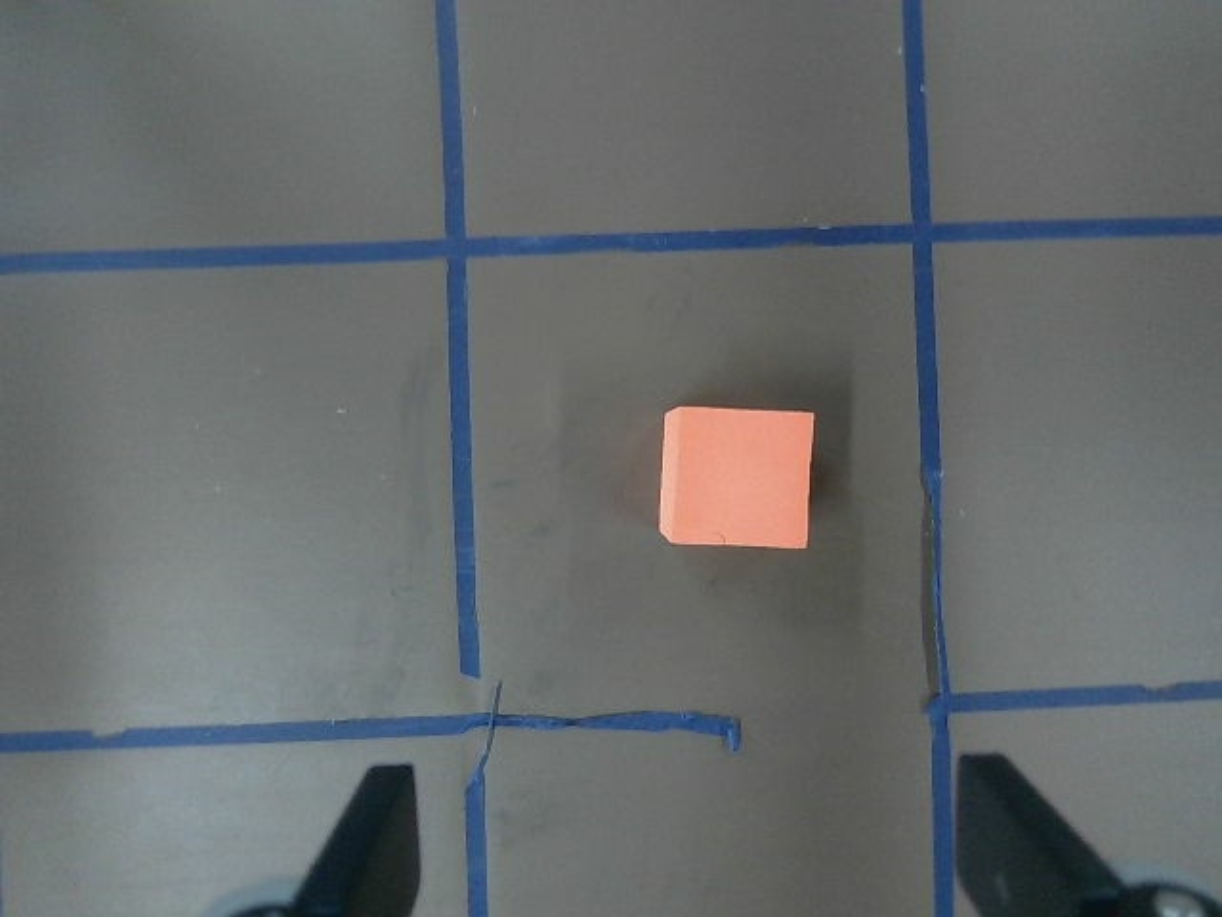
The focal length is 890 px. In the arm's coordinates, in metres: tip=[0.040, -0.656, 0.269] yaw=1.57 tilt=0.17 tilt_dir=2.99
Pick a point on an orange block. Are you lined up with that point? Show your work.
Orange block: pixel (736, 467)
Going straight down, the gripper lands at: (631, 612)
Offset right in the picture ≈ 0.045 m
Offset up in the picture ≈ 0.069 m
Picture right, in the arm's axes = (cos(yaw), sin(yaw)) = (cos(1.57), sin(1.57)) = (0.001, 1.000)
Picture up, in the arm's axes = (-sin(yaw), cos(yaw)) = (-1.000, 0.001)
Move = offset right · picture right + offset up · picture up = 0.045 · (0.001, 1.000) + 0.069 · (-1.000, 0.001) = (-0.069, 0.045) m
Target = tip + move = (0.040, -0.656) + (-0.069, 0.045) = (-0.029, -0.611) m
Distance to move = √((-0.069)² + 0.045²) = 0.082 m
Lined up (within 0.02 m)? 0.082 ≥ 0.02, so no
